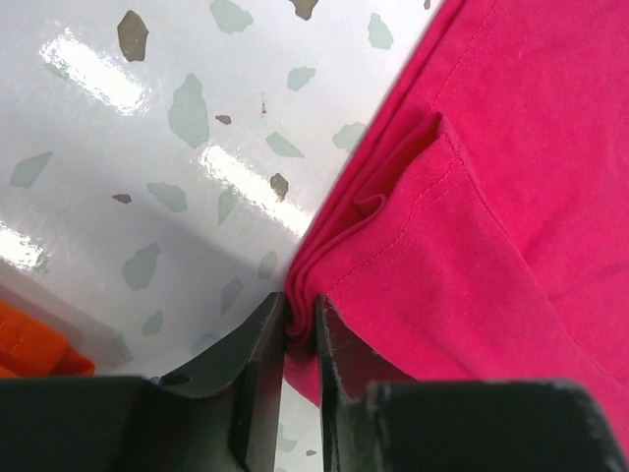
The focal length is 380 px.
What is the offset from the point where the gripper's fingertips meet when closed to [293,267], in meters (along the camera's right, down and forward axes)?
(-0.003, -0.013, 0.001)

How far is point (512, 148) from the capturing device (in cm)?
18.4

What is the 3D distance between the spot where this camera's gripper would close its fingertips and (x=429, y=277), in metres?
0.058

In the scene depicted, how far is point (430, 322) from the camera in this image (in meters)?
0.173

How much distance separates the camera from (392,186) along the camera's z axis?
0.149 metres

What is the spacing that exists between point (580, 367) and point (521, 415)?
0.817ft

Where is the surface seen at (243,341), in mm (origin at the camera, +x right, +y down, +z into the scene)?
(-20, 26, 96)

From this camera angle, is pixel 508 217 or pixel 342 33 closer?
pixel 342 33

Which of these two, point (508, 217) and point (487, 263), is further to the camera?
point (508, 217)

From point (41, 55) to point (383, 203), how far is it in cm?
11.5

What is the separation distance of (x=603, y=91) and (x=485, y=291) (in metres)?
0.129

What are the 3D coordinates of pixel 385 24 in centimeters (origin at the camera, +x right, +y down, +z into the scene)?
(2.5, -8.3, 14.6)

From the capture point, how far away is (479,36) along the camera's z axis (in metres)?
0.162

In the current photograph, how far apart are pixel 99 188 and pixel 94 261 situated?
0.024 m

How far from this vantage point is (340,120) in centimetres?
14.7

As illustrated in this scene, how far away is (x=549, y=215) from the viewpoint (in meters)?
0.203

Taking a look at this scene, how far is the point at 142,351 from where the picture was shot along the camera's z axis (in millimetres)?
135

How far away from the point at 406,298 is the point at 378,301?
1.3cm

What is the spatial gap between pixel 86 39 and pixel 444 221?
0.455 ft

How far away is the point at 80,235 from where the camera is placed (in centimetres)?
12.0

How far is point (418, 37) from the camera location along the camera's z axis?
153 mm

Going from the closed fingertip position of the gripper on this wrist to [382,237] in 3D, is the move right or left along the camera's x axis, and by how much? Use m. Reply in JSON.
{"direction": "right", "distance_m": 0.032}

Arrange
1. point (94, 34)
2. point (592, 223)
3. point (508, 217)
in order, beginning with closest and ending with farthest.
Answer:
point (94, 34) < point (508, 217) < point (592, 223)

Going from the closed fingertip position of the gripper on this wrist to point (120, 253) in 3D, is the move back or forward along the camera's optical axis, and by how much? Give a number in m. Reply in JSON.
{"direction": "back", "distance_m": 0.023}

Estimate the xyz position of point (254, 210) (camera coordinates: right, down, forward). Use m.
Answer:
(-0.025, -0.010, 0.141)

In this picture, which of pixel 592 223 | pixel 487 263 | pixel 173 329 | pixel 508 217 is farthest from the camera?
pixel 592 223

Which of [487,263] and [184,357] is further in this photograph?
[487,263]
